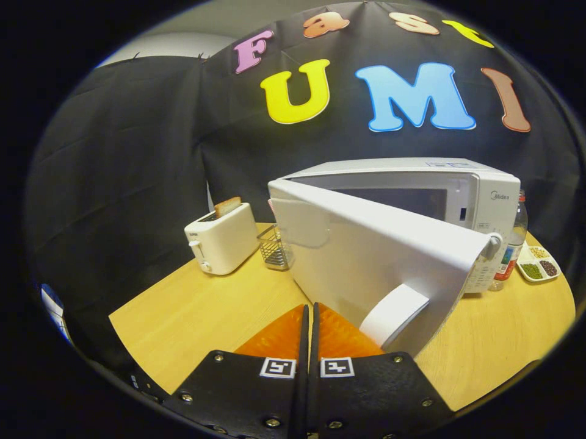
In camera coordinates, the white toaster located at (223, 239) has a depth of 19.4 inches.
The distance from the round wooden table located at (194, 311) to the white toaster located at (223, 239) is 8.7 inches.
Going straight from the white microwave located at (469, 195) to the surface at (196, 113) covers 47.5 inches.
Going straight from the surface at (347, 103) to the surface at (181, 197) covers 33.6 inches.
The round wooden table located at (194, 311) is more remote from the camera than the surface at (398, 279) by 10.9 inches.
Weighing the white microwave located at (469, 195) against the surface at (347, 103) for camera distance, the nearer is the white microwave located at (469, 195).
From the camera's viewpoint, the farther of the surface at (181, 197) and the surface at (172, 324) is the surface at (181, 197).
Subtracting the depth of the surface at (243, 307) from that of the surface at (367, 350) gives -11.9 inches.
